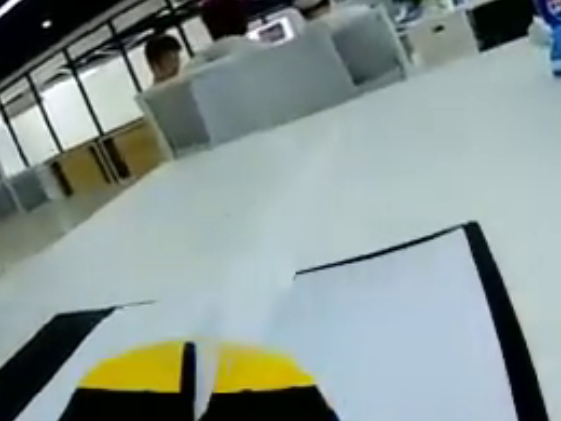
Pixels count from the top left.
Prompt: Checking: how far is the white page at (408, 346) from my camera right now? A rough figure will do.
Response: 267 mm

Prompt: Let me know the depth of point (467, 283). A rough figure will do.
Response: 298 mm

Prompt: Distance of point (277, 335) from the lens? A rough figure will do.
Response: 334 mm

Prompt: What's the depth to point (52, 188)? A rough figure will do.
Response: 4655 mm

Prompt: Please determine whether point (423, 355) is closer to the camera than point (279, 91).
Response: yes

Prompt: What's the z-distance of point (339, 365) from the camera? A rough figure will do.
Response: 278 mm

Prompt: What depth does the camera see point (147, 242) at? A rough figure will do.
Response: 675 mm

